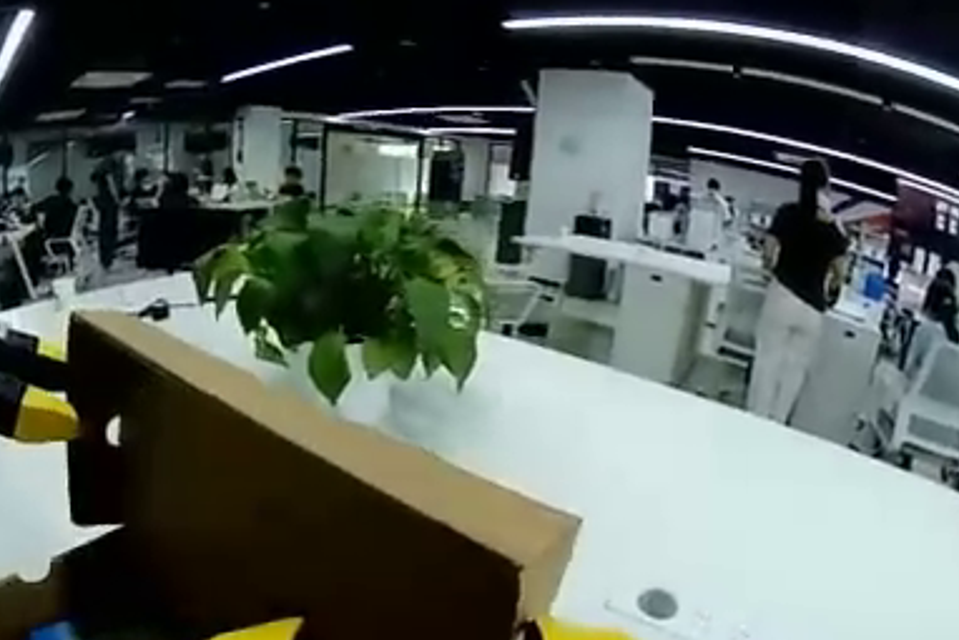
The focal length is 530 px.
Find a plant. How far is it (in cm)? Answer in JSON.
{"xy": [375, 277], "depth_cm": 57.1}
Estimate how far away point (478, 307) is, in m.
0.66
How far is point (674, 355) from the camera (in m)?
2.84
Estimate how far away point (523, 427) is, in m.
0.73
